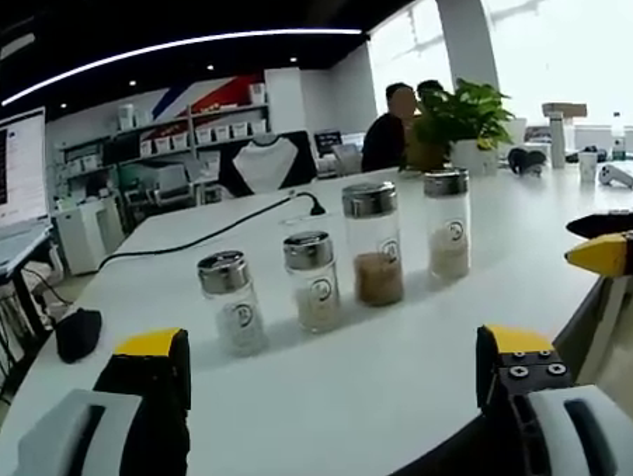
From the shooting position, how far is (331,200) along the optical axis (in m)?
0.894

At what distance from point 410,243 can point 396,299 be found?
0.176 metres

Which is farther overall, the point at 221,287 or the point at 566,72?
the point at 566,72

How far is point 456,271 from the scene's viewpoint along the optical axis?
1.047 feet

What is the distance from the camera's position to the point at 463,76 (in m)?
2.438

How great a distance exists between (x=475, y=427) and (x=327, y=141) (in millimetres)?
3592

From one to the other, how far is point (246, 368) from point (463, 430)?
17.9cm

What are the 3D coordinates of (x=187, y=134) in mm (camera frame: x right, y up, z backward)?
(-2295, 1746, -4600)

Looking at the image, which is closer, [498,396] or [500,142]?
[498,396]

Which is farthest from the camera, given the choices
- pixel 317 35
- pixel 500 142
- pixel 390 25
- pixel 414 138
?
pixel 317 35

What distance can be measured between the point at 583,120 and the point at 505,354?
2.543 m

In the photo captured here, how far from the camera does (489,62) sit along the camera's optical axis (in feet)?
6.814

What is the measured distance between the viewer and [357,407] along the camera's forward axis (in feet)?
0.596

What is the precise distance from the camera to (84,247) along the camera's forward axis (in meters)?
2.569

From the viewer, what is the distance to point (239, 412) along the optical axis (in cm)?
18.8

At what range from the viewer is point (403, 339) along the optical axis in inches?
9.64

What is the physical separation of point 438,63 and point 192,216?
3.203m

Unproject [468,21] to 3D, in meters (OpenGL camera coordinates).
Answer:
(1.503, 2.121, -2.070)

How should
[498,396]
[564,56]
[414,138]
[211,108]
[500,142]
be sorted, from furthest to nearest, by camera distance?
[211,108]
[564,56]
[414,138]
[500,142]
[498,396]

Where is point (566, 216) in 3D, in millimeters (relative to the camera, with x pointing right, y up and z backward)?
(468, 23, -410)

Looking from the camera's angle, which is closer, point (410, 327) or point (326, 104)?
point (410, 327)

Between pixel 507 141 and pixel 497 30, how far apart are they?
1.997 metres

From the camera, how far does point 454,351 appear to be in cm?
21.3
